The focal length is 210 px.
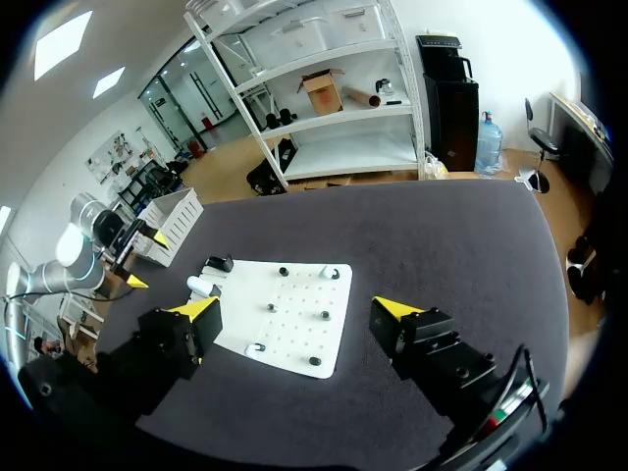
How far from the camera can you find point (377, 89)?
3.649ft

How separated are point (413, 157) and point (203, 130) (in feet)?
13.483

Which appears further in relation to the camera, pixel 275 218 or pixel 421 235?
pixel 275 218

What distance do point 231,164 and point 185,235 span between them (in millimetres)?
2558

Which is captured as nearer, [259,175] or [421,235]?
[421,235]

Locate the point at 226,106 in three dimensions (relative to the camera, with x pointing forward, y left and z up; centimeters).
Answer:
(317.1, 140.0, 226.4)

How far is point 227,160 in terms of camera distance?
2994mm

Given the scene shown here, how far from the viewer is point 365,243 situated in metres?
0.307

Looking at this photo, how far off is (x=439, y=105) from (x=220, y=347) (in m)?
1.536

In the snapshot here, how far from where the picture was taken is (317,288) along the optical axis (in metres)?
0.283

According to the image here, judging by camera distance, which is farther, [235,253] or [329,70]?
[329,70]

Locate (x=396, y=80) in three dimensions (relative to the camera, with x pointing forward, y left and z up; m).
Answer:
(1.146, -0.713, 1.114)

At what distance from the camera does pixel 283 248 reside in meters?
0.364

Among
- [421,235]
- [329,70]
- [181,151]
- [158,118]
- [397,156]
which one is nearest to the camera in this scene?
[421,235]

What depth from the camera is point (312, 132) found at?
180.1cm

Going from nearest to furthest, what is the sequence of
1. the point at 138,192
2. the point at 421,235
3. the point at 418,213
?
the point at 421,235, the point at 418,213, the point at 138,192

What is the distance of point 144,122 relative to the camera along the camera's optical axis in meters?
3.022

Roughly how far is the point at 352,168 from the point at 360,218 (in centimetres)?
120.1

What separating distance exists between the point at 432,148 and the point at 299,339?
1684mm

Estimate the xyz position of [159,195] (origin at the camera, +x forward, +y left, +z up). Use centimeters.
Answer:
(221.1, 184.8, 43.0)

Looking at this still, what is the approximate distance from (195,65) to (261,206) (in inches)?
155.73

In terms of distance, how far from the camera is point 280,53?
47.41 inches

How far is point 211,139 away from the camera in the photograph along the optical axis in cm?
389.7
